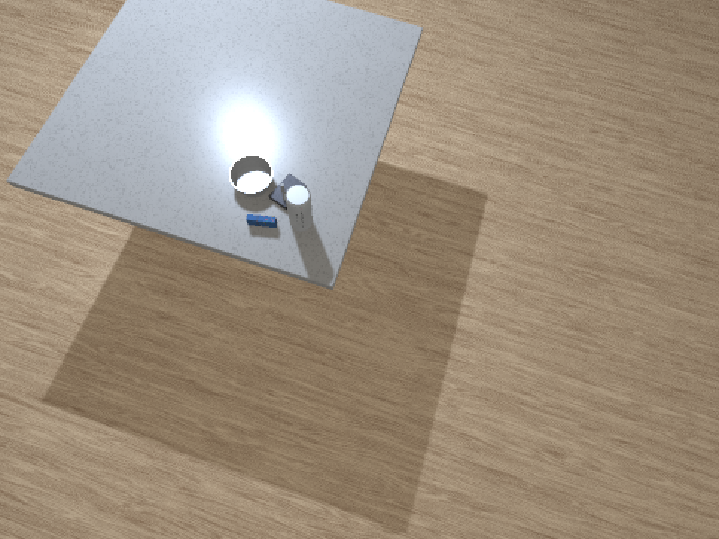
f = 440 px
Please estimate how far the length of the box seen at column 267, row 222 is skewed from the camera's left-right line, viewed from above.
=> 5°
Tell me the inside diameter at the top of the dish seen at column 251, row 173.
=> 9.6 centimeters
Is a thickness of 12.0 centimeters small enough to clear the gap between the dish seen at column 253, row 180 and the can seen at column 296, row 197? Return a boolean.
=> false
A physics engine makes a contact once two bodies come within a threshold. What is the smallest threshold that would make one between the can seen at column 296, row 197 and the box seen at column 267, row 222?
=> 2.9 centimeters
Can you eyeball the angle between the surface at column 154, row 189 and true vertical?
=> 90°
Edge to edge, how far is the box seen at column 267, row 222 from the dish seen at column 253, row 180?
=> 5.0 centimeters
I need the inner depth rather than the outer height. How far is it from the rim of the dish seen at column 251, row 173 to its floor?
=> 3.3 centimeters
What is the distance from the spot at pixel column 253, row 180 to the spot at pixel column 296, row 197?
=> 20.5 centimeters
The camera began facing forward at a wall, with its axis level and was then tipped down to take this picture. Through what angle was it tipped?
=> 72°
